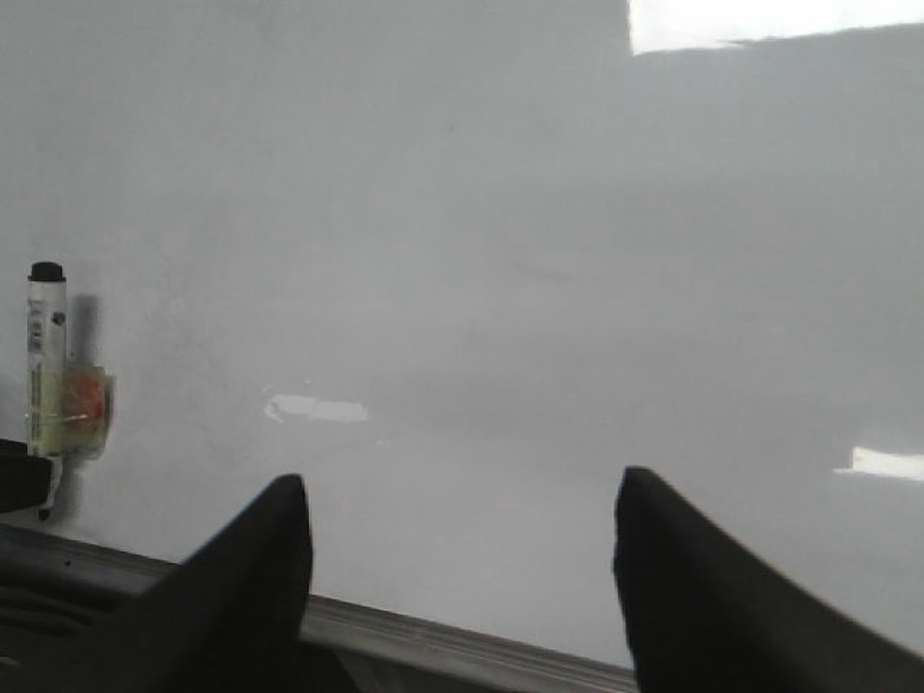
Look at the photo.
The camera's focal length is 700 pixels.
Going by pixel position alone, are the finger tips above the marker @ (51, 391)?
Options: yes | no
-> no
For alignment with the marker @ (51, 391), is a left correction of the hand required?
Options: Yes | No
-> Yes
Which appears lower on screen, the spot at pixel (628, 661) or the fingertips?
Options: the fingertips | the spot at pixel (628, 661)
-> the spot at pixel (628, 661)
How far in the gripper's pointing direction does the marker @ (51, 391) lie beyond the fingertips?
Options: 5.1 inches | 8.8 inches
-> 8.8 inches
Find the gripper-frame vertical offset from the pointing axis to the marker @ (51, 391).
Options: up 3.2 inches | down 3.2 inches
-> down 3.2 inches
